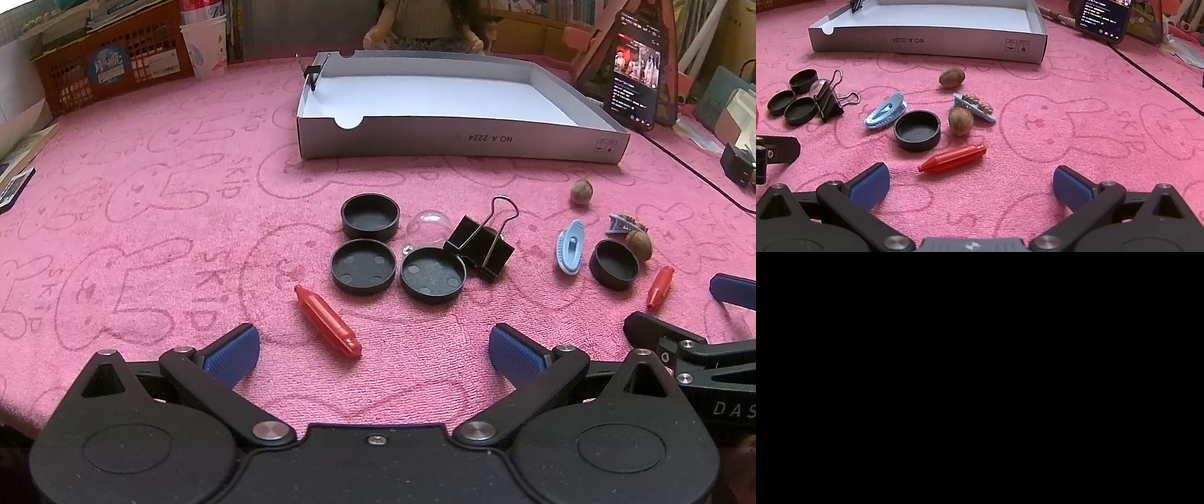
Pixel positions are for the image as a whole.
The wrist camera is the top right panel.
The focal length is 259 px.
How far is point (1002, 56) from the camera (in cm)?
27.6
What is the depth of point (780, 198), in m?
0.07
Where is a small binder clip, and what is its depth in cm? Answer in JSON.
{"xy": [856, 3], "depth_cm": 38.2}
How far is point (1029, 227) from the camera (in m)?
0.13
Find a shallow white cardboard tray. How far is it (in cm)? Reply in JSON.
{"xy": [928, 43], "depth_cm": 27.6}
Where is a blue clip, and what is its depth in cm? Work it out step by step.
Pixel: (886, 110)
Opposite edges: (868, 129), (903, 98)
Apparent size = sqrt((903 - 868)^2 + (129 - 98)^2) = 47 px
True size: about 3.5 cm
Depth = focal length * true size / apparent size = 259 * 3.5 / 47 = 19.3 cm
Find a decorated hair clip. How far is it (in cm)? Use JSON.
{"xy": [975, 106], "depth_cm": 19.8}
